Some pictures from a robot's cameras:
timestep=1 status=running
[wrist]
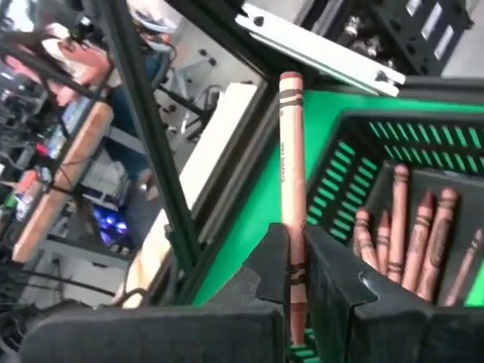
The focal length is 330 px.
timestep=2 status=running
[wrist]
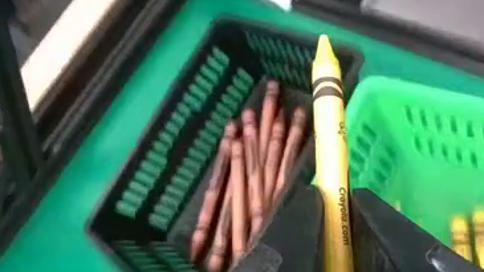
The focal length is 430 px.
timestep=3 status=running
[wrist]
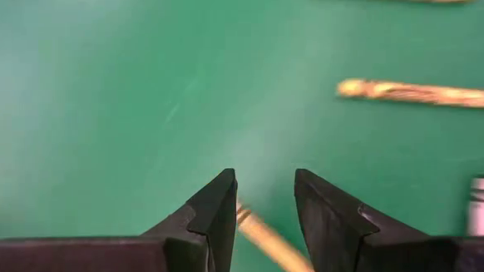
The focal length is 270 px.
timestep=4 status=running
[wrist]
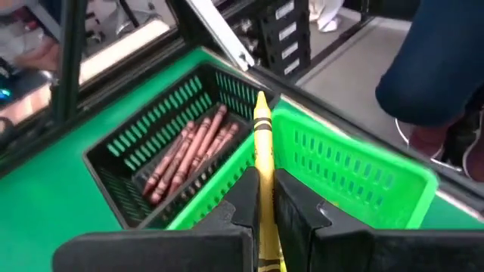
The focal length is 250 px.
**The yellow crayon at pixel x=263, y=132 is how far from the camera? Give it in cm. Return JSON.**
{"value_cm": 11}

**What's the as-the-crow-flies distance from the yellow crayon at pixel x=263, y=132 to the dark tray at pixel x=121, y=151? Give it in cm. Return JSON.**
{"value_cm": 18}

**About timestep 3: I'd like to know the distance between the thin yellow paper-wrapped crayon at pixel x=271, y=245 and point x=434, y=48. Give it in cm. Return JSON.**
{"value_cm": 15}

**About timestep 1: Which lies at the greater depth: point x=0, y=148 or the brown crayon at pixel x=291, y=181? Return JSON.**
{"value": "point x=0, y=148"}

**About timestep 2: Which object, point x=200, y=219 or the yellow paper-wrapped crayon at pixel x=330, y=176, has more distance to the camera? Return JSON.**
{"value": "point x=200, y=219"}

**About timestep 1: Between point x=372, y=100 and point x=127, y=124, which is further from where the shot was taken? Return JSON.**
{"value": "point x=127, y=124"}

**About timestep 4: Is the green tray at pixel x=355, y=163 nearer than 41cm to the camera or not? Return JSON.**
{"value": true}

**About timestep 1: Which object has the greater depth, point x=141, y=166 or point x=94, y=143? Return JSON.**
{"value": "point x=141, y=166"}

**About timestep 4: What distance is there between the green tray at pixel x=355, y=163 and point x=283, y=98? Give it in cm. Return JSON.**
{"value_cm": 13}

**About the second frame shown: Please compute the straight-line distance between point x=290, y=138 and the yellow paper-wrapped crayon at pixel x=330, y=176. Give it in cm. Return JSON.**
{"value_cm": 16}

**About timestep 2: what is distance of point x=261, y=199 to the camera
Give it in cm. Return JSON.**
{"value_cm": 25}

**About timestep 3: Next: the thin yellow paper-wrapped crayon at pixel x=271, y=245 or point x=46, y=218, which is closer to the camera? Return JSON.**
{"value": "thin yellow paper-wrapped crayon at pixel x=271, y=245"}

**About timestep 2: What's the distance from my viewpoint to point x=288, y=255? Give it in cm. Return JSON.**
{"value_cm": 7}

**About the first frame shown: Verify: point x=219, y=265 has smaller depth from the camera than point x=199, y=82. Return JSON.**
{"value": true}

